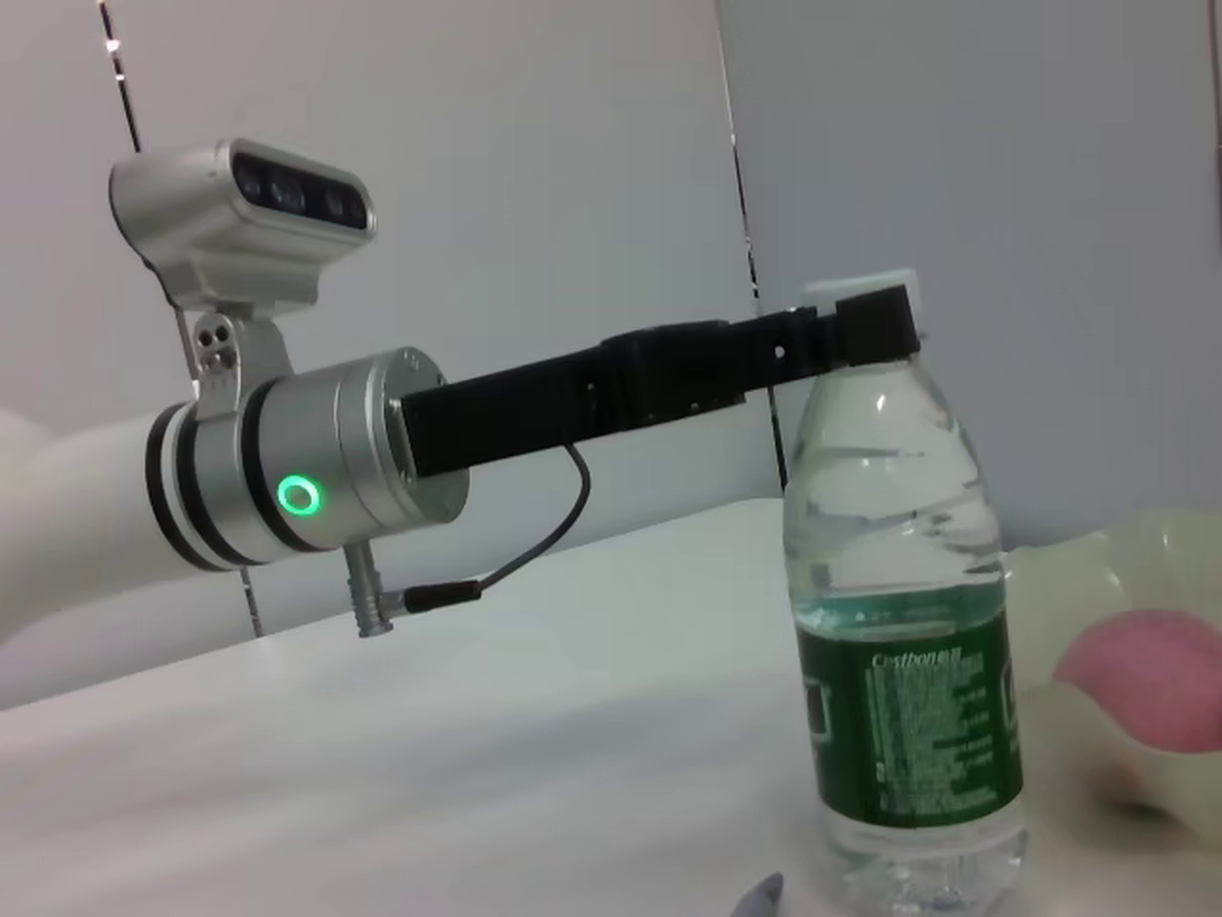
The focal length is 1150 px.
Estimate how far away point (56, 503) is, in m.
0.366
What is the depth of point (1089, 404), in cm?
60.0
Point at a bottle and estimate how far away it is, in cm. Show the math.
Position in the image: (892, 545)
Opposite edges: (801, 654), (1006, 628)
Size in pixels = √((1006 - 801)² + (654 - 628)²) = 207 px
Actual size ≈ 5.7 cm
Depth = focal length × actual size / size in pixels = 1150 × 5.7 / 207 = 31.7 cm
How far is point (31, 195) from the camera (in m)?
0.653
